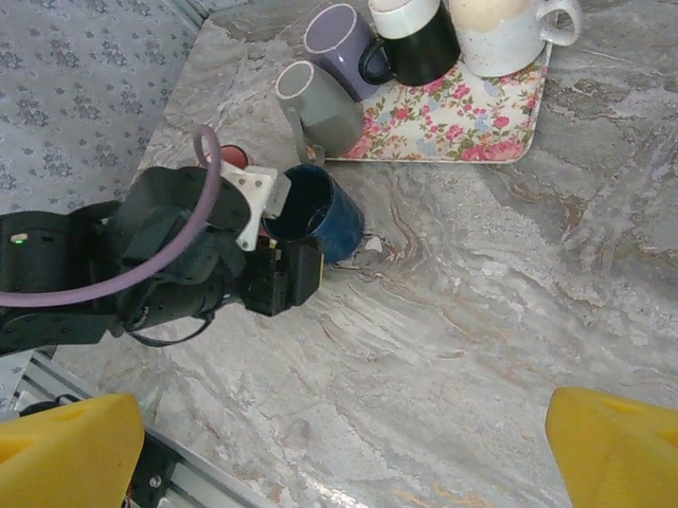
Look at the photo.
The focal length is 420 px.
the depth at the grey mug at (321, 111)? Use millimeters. Depth: 473 millimeters.
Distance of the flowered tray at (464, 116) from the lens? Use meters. 0.464 meters from the camera.
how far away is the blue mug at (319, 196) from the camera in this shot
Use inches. Maybe 19.0 inches.
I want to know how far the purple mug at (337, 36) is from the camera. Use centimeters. Approximately 48.7 centimeters.
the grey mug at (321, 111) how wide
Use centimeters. Maybe 8.2 centimeters.
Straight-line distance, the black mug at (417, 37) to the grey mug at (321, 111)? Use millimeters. Estimated: 132 millimeters.
